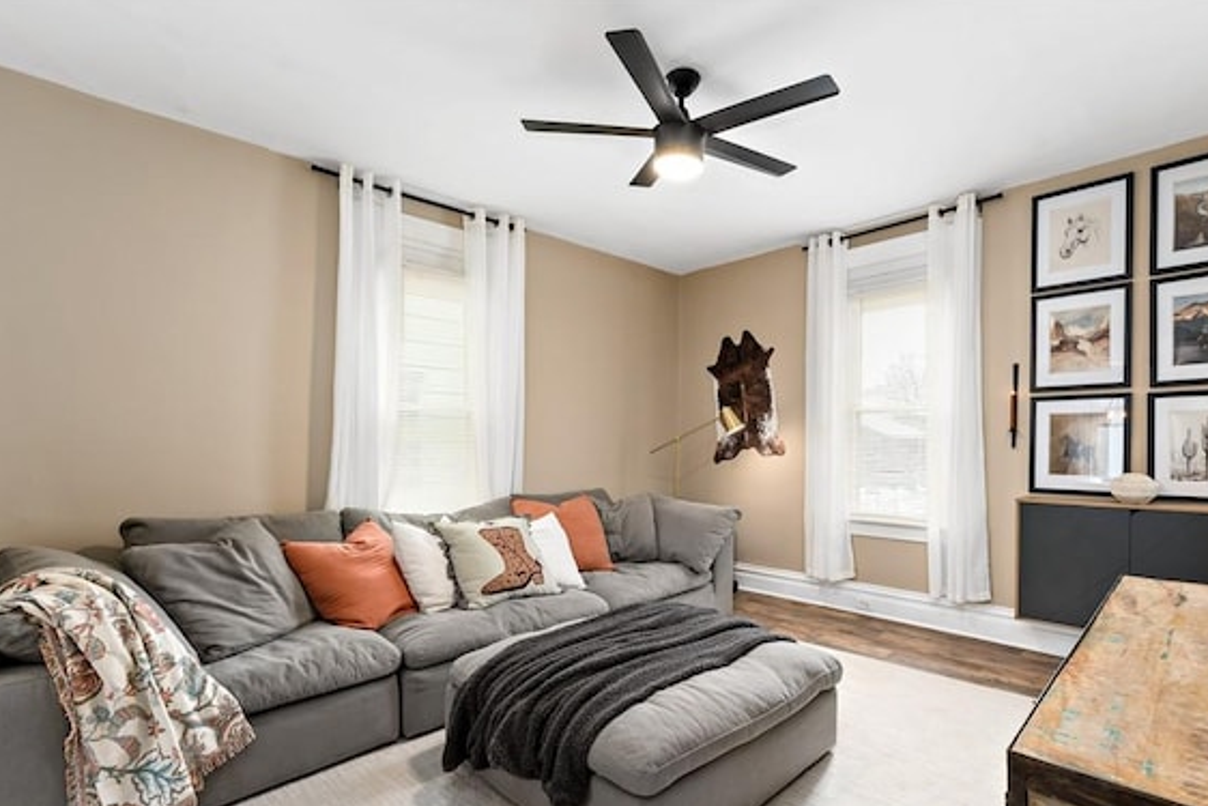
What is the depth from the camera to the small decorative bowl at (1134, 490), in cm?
319.1
